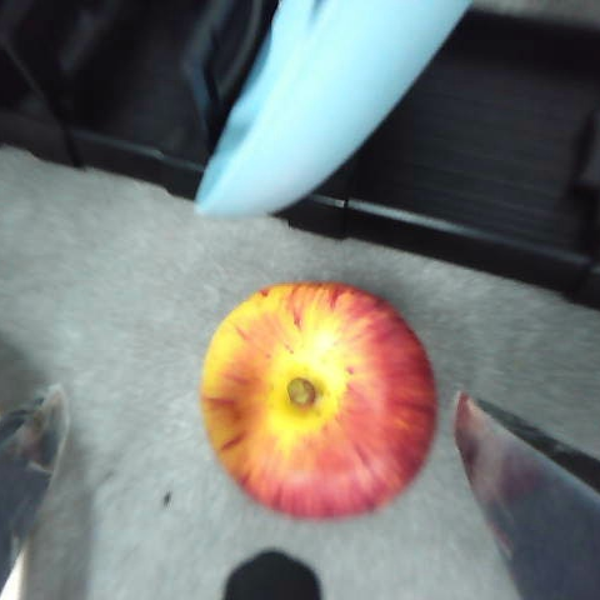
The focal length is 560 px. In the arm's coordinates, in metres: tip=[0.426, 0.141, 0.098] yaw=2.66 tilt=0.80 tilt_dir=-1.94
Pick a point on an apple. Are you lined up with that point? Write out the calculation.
Apple: at (319, 403)
Where the gripper would land if it went straight down: (269, 421)
Offset right in the picture ≈ 0.013 m
Offset up in the picture ≈ 0.005 m
Picture right, in the arm's axes = (cos(yaw), sin(yaw)) = (cos(2.66), sin(2.66)) = (-0.886, 0.463)
Picture up, in the arm's axes = (-sin(yaw), cos(yaw)) = (-0.463, -0.886)
Move = offset right × picture right + offset up × picture up = 0.013 × (-0.886, 0.463) + 0.005 × (-0.463, -0.886) = (-0.014, 0.002) m
Target = tip + move = (0.426, 0.141) + (-0.014, 0.002) = (0.412, 0.143) m
Distance to move = √((-0.014)² + 0.002²) = 0.014 m
Lined up (within 0.02 m)? 0.014 < 0.02, so yes
